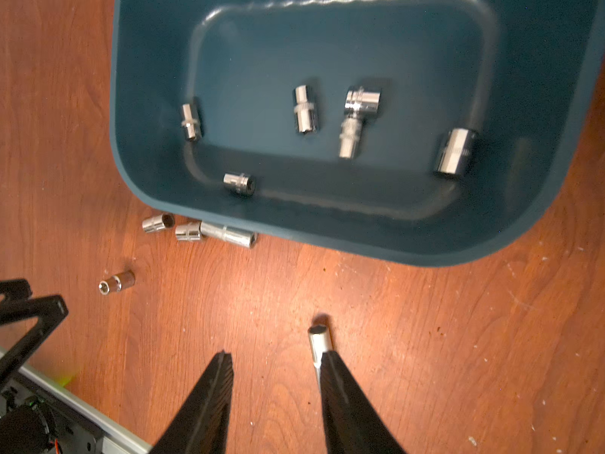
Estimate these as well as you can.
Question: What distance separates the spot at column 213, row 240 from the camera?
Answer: 22.5 centimeters

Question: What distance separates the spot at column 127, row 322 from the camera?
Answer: 26.0 centimeters

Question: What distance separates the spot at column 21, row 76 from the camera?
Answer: 26.3 centimeters

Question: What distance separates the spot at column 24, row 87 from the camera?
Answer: 26.3 centimeters

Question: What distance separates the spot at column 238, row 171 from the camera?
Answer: 20.7 centimeters

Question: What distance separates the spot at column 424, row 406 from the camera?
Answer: 19.7 centimeters

